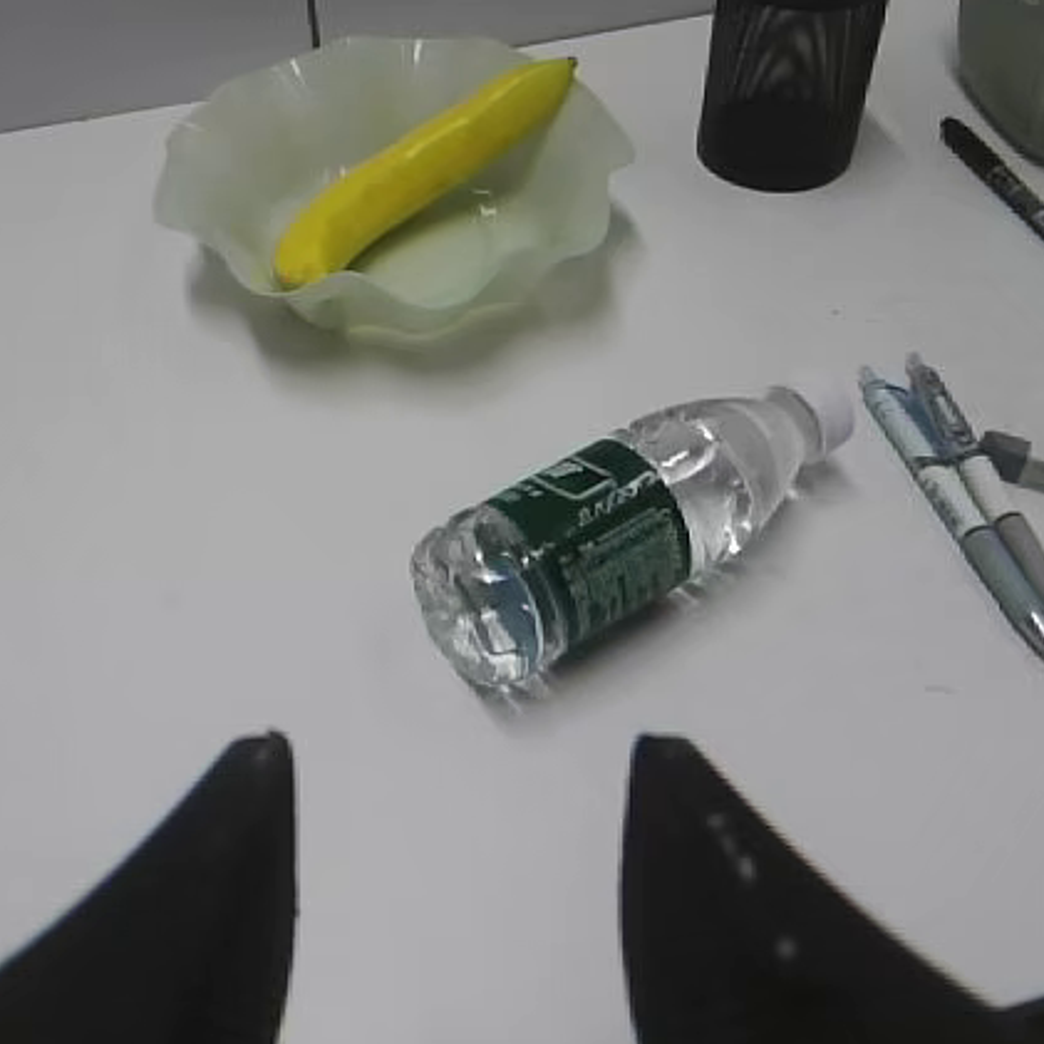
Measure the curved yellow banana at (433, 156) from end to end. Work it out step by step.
Actual size ≈ 17.4 cm
Edges: (276, 268), (572, 59)
Apparent size = √((572 − 276)² + (268 − 59)²) = 362 px
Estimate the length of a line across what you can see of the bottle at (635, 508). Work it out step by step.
Actual size ≈ 5.4 cm
Edges: (597, 443), (680, 584)
Apparent size = √((680 − 597)² + (584 − 443)²) = 164 px
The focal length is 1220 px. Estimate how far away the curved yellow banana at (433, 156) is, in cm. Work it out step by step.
Depth = focal length × actual size ÷ apparent size = 1220 × 17.4 ÷ 362 = 58.6 cm
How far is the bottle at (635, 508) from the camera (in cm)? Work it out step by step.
Depth = focal length × actual size ÷ apparent size = 1220 × 5.4 ÷ 164 = 40.2 cm
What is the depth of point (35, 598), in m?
0.453
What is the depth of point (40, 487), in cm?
49.2
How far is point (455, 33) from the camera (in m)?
0.703
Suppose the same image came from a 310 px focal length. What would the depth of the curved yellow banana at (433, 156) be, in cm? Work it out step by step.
Depth = focal length × actual size ÷ apparent size = 310 × 17.4 ÷ 362 = 14.9 cm
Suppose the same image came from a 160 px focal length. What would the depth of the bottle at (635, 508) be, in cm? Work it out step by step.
Depth = focal length × actual size ÷ apparent size = 160 × 5.4 ÷ 164 = 5.3 cm
